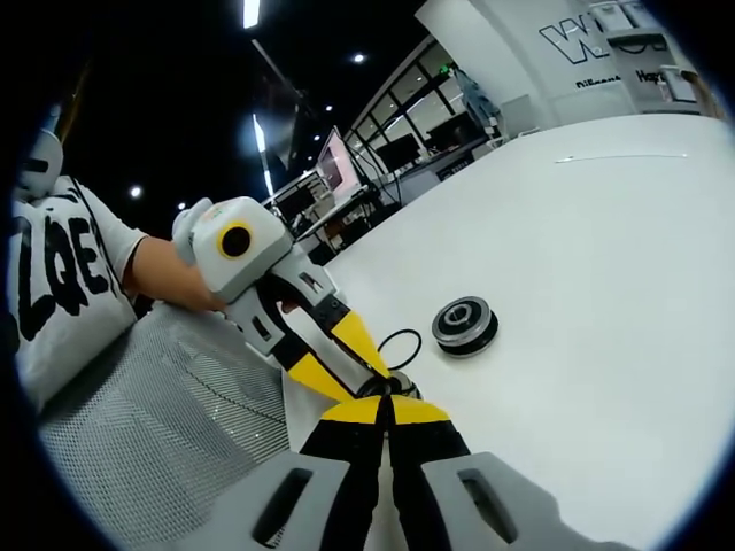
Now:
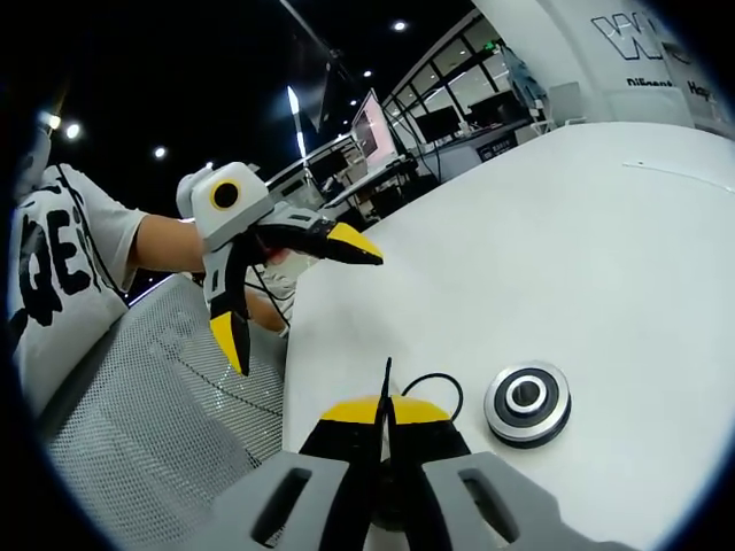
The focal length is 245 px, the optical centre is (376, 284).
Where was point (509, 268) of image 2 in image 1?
[452, 256]
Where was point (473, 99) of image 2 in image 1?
[431, 124]
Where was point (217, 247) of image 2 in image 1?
moved
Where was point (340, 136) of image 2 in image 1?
[305, 172]
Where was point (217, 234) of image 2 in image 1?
moved
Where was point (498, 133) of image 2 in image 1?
[456, 155]
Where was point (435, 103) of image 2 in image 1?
[395, 132]
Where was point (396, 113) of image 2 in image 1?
[358, 145]
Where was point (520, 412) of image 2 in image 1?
[455, 325]
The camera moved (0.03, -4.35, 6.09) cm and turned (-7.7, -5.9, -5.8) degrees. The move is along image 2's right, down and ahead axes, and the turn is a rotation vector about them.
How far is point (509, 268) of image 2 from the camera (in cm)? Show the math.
Same point in image 1: (452, 256)
Lens distortion: too large to triangulate
Depth by eye ≈ 20.0 cm
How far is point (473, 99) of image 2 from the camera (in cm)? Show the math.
Same point in image 1: (431, 124)
Lens distortion: too large to triangulate
Depth by eye ≈ 230.4 cm
